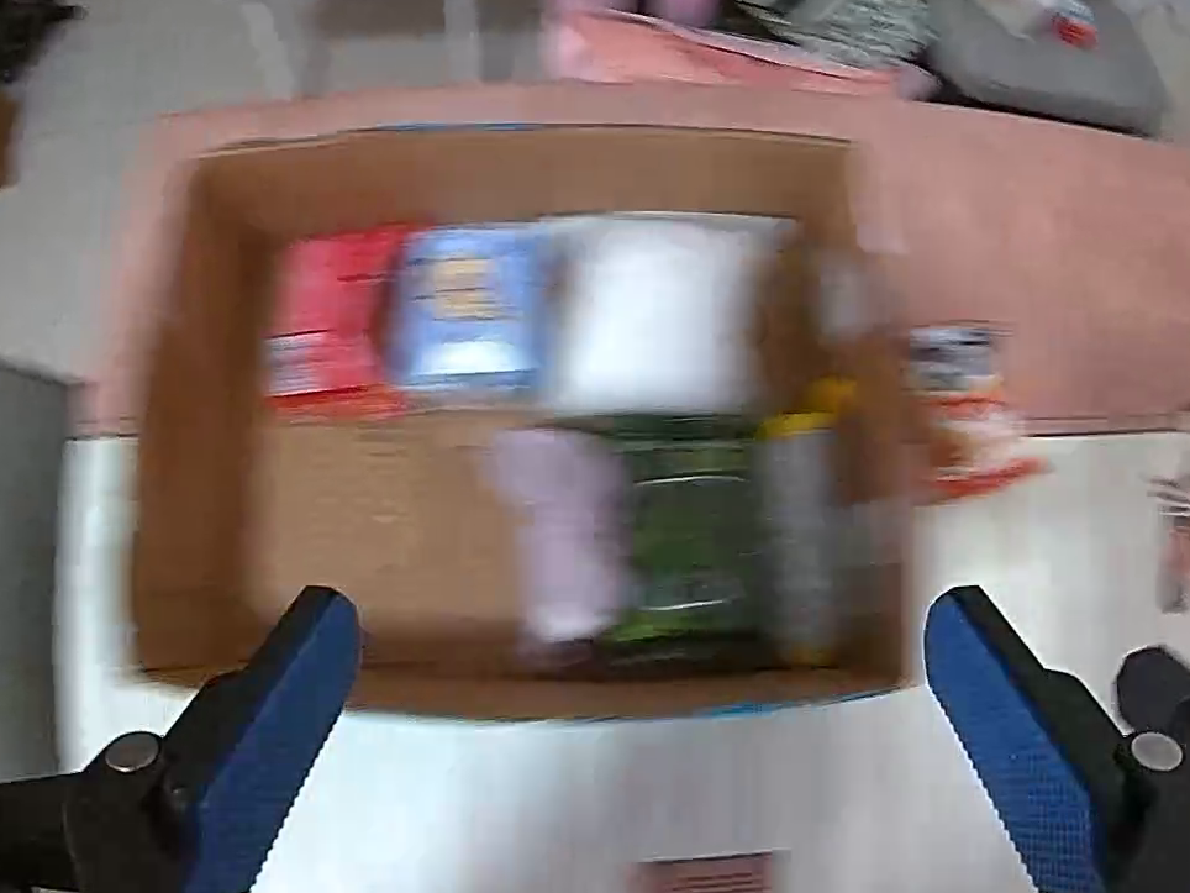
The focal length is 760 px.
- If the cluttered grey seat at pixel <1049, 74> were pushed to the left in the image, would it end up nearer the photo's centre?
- yes
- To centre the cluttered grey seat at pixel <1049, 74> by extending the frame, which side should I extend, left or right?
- right
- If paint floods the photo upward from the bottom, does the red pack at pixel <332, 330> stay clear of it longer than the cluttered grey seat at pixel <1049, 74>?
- no
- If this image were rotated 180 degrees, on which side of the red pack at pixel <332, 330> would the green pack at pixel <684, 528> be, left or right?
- left
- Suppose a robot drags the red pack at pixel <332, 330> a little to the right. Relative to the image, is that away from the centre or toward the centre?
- toward the centre
